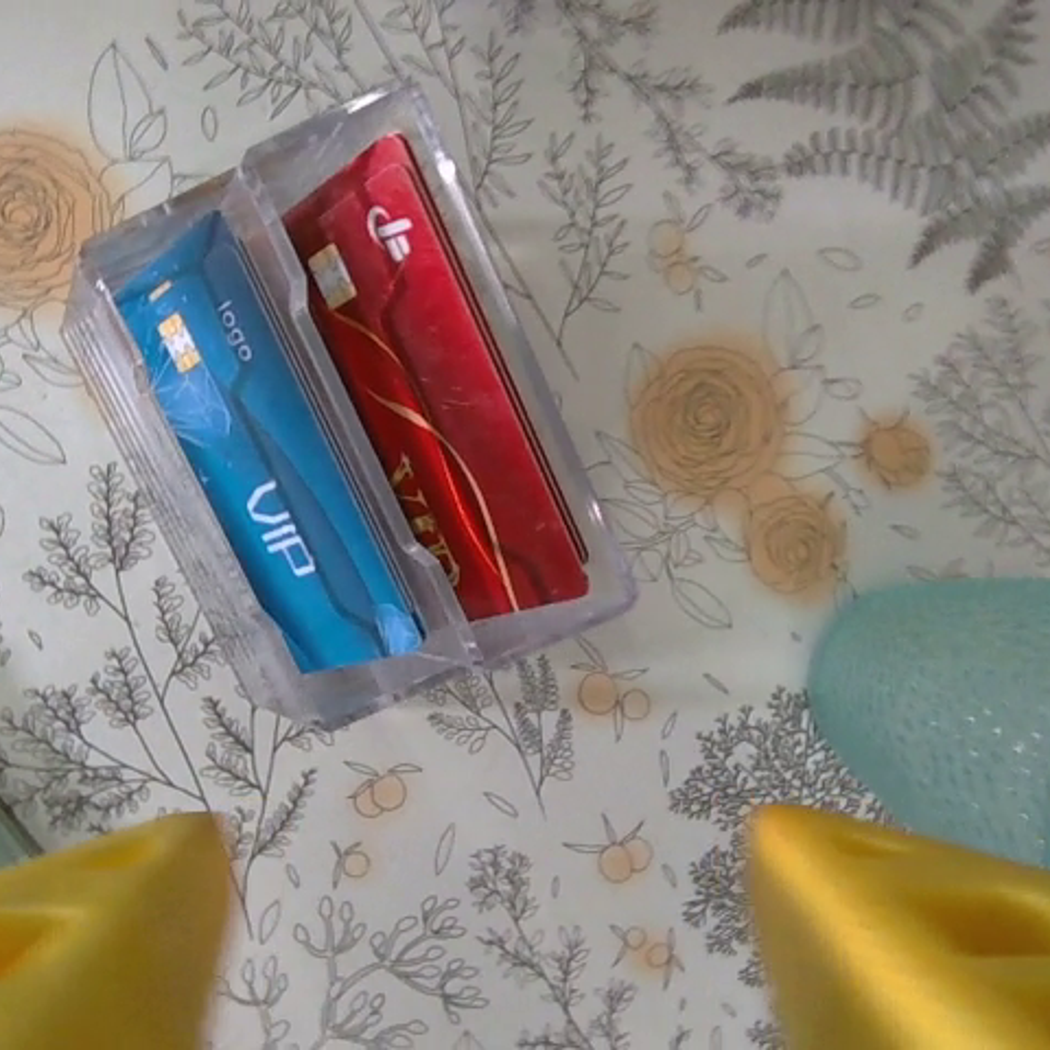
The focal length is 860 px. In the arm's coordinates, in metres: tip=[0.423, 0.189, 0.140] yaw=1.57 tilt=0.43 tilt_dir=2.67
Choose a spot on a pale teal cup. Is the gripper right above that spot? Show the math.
Pale teal cup: at (1000, 701)
Spot straight below the gripper: (405, 680)
Offset right in the image ~ 0.107 m
Offset up in the image ~ -0.003 m
Image right, in the arm's axes = (cos(yaw), sin(yaw)) = (cos(1.57), sin(1.57)) = (0.001, 1.000)
Image up, in the arm's axes = (-sin(yaw), cos(yaw)) = (-1.000, 0.001)
Move = offset right * image right + offset up * image up = 0.107 * (0.001, 1.000) + (-0.003) * (-1.000, 0.001) = (0.003, 0.107) m
Target = tip + move = (0.423, 0.189) + (0.003, 0.107) = (0.426, 0.296) m
Distance to move = sqrt(0.003**2 + 0.107**2) = 0.107 m
Lined up (within 0.02 m)? 0.107 >= 0.02, so no
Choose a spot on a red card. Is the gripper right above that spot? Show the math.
Red card: at (445, 416)
Spot straight below the gripper: (405, 680)
Offset right in the image ~ 0.008 m
Offset up in the image ~ 0.052 m
Image right, in the arm's axes = (cos(yaw), sin(yaw)) = (cos(1.57), sin(1.57)) = (0.001, 1.000)
Image up, in the arm's axes = (-sin(yaw), cos(yaw)) = (-1.000, 0.001)
Move = offset right * image right + offset up * image up = 0.008 * (0.001, 1.000) + 0.052 * (-1.000, 0.001) = (-0.052, 0.008) m
Target = tip + move = (0.423, 0.189) + (-0.052, 0.008) = (0.371, 0.197) m
Distance to move = sqrt((-0.052)**2 + 0.008**2) = 0.053 m
Lined up (within 0.02 m)? 0.053 >= 0.02, so no
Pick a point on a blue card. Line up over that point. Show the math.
Blue card: at (274, 506)
Spot straight below the gripper: (405, 680)
Offset right in the image ~ -0.024 m
Offset up in the image ~ 0.035 m
Image right, in the arm's axes = (cos(yaw), sin(yaw)) = (cos(1.57), sin(1.57)) = (0.001, 1.000)
Image up, in the arm's axes = (-sin(yaw), cos(yaw)) = (-1.000, 0.001)
Move = offset right * image right + offset up * image up = -0.024 * (0.001, 1.000) + 0.035 * (-1.000, 0.001) = (-0.035, -0.024) m
Target = tip + move = (0.423, 0.189) + (-0.035, -0.024) = (0.388, 0.165) m
Distance to move = sqrt((-0.035)**2 + (-0.024)**2) = 0.042 m
Lined up before moving (within 0.02 m)? 0.042 >= 0.02, so no
